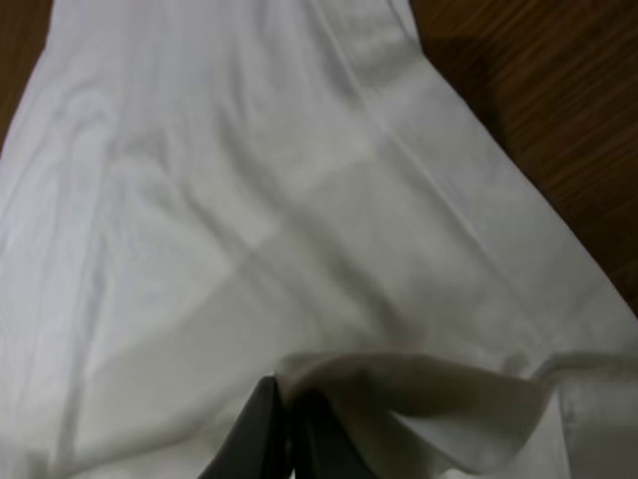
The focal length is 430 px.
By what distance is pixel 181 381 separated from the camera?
0.259 metres

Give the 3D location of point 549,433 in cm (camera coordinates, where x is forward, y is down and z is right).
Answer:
(14.7, 6.5, 7.7)

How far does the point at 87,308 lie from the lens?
1.009ft

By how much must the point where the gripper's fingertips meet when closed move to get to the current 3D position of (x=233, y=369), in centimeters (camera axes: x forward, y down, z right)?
(13.9, 3.6, -4.2)

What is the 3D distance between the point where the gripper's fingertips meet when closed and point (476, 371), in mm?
90

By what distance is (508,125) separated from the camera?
0.148 m

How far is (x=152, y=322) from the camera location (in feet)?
0.878

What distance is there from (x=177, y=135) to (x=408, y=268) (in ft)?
0.480

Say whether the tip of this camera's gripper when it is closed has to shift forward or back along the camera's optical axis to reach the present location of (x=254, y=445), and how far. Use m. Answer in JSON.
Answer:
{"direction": "back", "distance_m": 0.032}

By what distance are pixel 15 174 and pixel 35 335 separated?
139 mm

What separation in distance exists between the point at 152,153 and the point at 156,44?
0.198ft

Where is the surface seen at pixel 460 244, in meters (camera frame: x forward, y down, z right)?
(0.161, 0.002, 0.052)

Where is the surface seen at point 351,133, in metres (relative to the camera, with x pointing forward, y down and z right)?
(0.179, -0.044, 0.013)

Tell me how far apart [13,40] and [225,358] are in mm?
301

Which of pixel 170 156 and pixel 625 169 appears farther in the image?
pixel 170 156

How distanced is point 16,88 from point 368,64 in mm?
308

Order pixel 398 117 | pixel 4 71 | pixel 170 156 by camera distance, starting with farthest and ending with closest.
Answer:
pixel 4 71 → pixel 170 156 → pixel 398 117

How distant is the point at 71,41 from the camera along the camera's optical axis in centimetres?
27.9

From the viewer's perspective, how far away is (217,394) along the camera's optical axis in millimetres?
244

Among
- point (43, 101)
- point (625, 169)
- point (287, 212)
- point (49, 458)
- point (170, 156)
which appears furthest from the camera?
point (49, 458)

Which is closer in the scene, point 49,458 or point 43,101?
point 43,101

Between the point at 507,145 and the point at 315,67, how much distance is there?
0.085m

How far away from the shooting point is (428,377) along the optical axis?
6.45 inches

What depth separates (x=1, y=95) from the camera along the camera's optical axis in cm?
34.1

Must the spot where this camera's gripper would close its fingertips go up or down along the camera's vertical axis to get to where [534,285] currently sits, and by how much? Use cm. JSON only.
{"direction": "up", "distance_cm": 1.9}

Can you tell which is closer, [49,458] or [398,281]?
[398,281]

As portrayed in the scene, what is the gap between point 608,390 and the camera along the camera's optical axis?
139 millimetres
